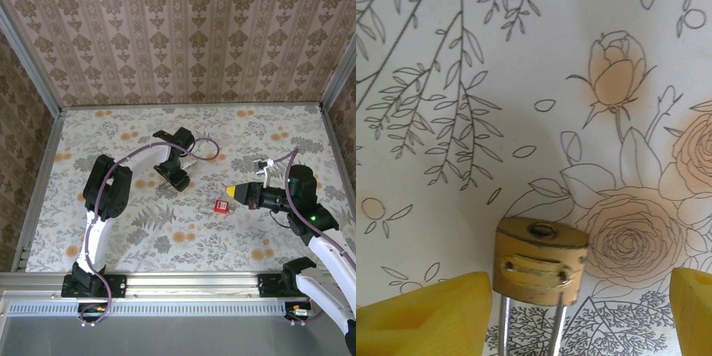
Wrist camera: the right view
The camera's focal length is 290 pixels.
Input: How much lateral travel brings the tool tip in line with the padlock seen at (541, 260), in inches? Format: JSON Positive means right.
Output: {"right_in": -0.4}
